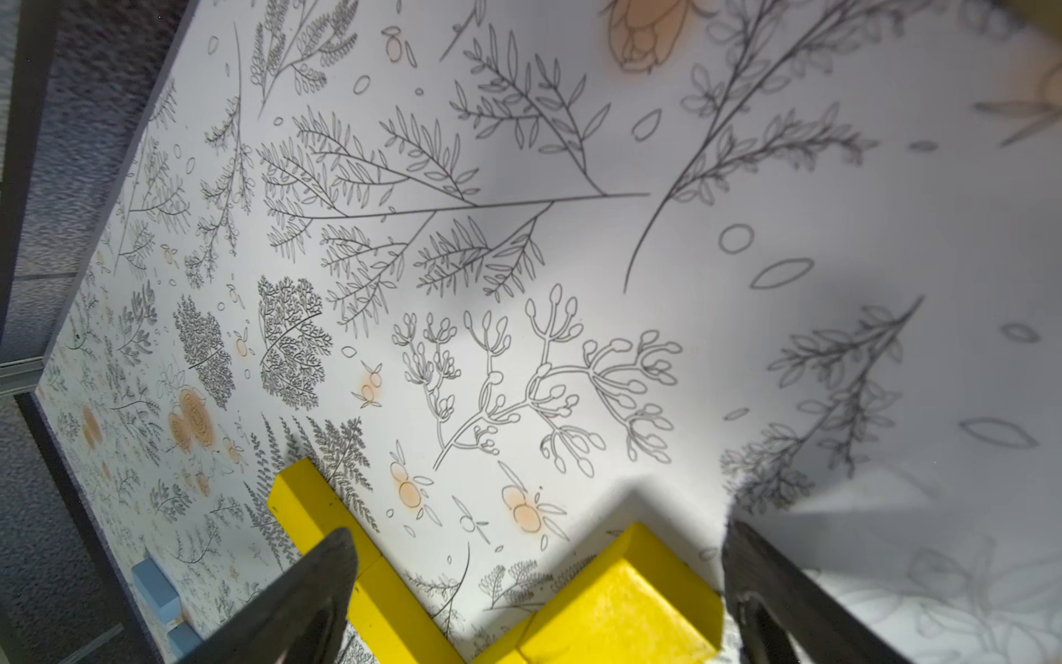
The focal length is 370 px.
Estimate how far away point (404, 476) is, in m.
0.16
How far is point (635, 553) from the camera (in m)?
0.10
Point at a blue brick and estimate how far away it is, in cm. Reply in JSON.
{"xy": [156, 591], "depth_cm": 37.7}
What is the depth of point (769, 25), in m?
0.07
